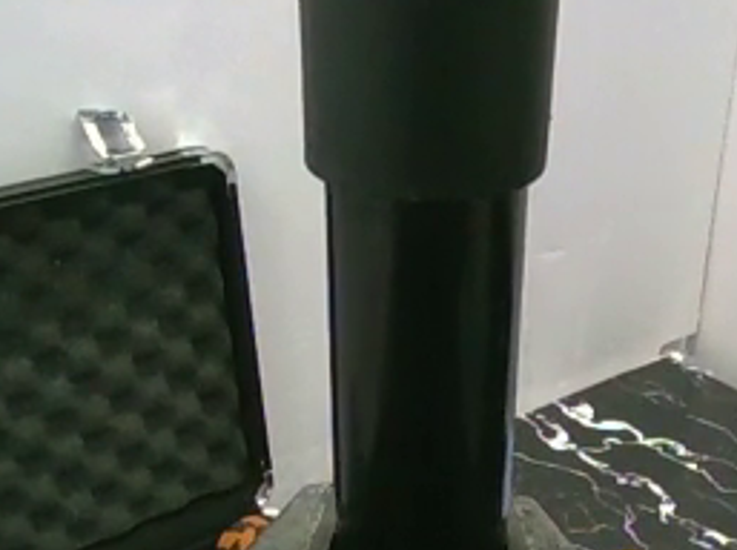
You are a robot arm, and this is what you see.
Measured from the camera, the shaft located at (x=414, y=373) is 10.5 cm away.
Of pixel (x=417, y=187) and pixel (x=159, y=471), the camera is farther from pixel (x=159, y=471).
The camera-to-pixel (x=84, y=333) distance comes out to 57.2 cm.
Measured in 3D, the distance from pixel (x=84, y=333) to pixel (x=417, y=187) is 49.9 cm.
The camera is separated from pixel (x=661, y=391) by 83.9 cm.
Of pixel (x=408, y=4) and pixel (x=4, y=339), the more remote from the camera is pixel (x=4, y=339).
